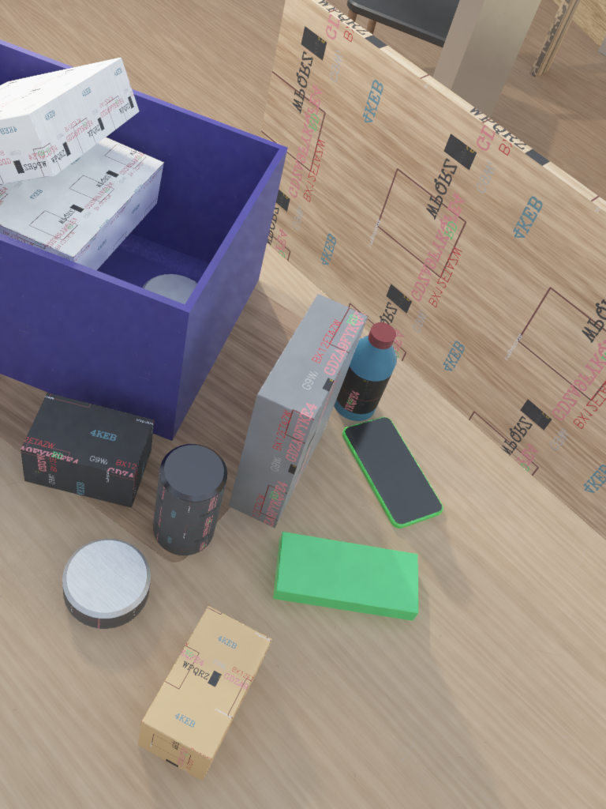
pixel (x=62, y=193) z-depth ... 36.5 inches
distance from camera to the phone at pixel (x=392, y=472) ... 38.9 inches
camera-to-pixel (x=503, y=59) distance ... 80.0 inches
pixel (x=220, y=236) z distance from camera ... 43.4 inches
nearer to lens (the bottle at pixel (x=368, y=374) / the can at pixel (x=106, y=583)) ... The can
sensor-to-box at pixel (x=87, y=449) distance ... 33.8 inches
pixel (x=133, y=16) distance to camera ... 121.8 inches
